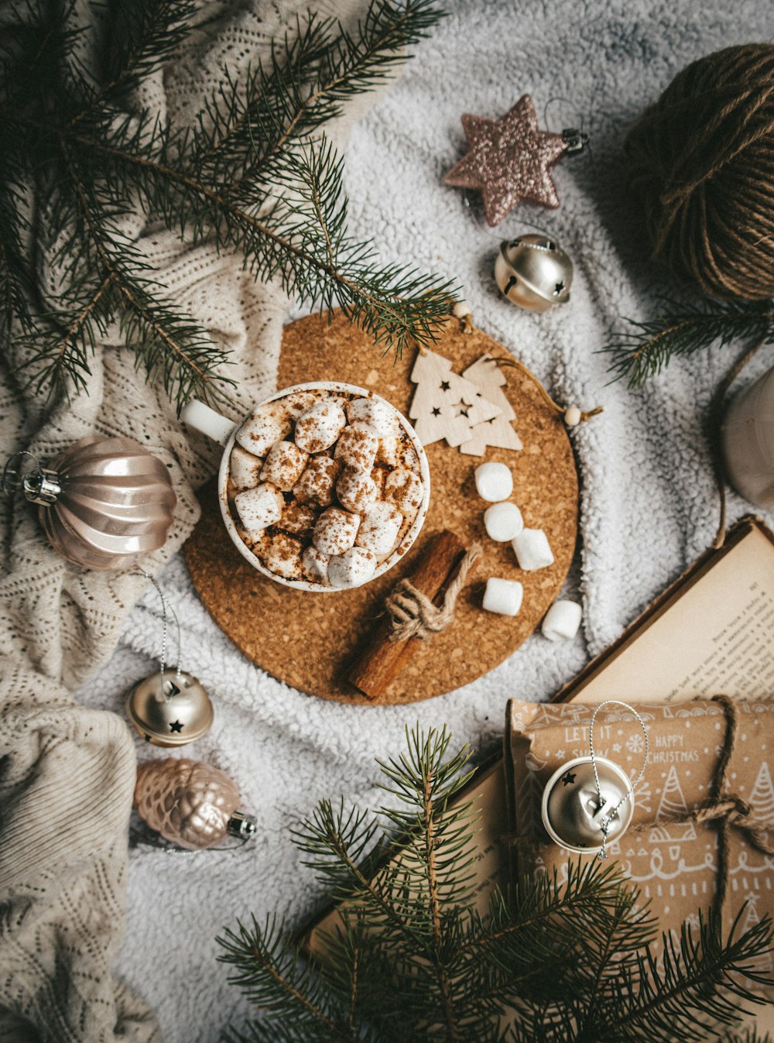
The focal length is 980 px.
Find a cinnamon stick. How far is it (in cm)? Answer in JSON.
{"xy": [398, 653], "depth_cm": 46.0}
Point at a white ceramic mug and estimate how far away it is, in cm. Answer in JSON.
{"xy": [228, 437], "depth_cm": 42.7}
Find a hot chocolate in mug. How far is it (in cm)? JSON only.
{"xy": [318, 483], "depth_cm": 42.4}
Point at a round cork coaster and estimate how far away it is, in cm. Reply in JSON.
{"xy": [453, 506], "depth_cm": 48.0}
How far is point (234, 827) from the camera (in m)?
0.472
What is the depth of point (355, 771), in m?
0.494
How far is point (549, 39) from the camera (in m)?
0.502
